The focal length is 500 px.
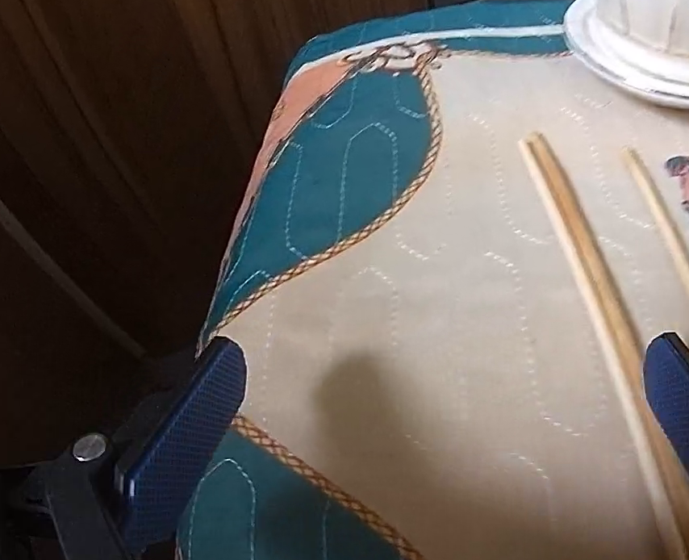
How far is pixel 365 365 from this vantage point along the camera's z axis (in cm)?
14.4

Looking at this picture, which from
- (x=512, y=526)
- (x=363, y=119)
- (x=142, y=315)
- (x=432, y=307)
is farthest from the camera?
(x=142, y=315)

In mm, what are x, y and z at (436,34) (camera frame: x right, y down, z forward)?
(44, -123, 225)

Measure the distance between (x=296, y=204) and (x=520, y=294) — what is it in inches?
3.43

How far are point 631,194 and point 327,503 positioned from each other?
0.463ft

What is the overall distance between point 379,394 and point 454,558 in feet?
0.17

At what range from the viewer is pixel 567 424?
0.12 m

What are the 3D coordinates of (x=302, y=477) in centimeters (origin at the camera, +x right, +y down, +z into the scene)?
(-1.3, 5.4, 12.9)

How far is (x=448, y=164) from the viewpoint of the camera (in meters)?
0.18

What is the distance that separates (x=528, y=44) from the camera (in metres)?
0.21

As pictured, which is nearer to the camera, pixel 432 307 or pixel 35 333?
pixel 432 307

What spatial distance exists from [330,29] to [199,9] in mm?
118

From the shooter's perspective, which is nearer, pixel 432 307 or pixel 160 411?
pixel 160 411

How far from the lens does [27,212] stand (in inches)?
16.93

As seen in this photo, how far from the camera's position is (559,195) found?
159 mm

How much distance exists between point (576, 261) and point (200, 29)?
35.3 centimetres

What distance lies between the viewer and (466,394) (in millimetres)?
132

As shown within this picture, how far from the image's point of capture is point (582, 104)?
0.18 metres

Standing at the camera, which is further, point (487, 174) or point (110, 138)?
point (110, 138)

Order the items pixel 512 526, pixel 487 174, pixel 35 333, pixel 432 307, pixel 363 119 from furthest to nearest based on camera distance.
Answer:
pixel 35 333, pixel 363 119, pixel 487 174, pixel 432 307, pixel 512 526

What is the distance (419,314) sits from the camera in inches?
5.88

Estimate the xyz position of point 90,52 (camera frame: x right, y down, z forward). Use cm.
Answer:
(-22.0, -17.4, 34.3)

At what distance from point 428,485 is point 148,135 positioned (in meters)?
0.40
